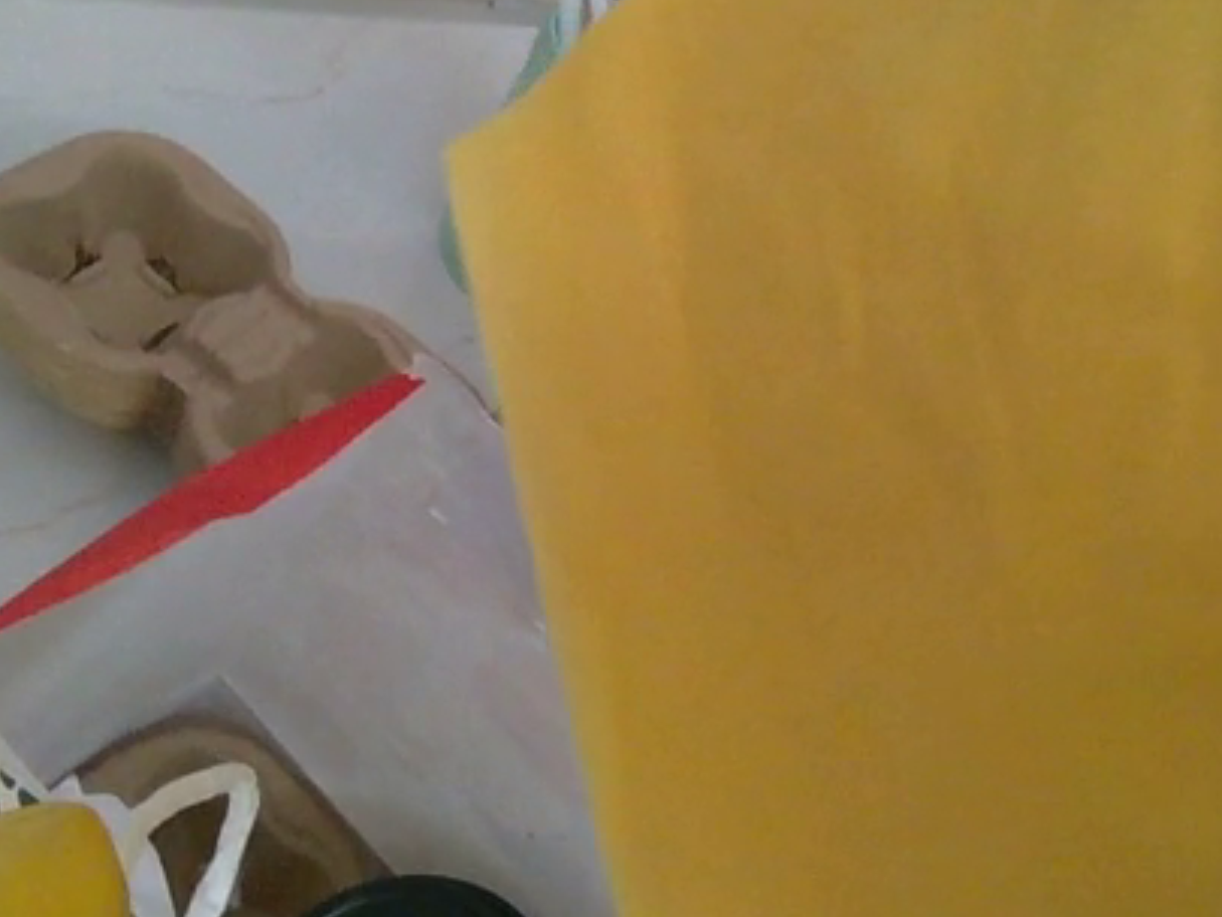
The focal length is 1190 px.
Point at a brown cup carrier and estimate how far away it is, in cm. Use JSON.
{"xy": [131, 279], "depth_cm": 49.6}
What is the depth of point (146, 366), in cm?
43.3
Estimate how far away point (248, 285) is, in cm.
49.2
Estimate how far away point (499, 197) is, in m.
0.138
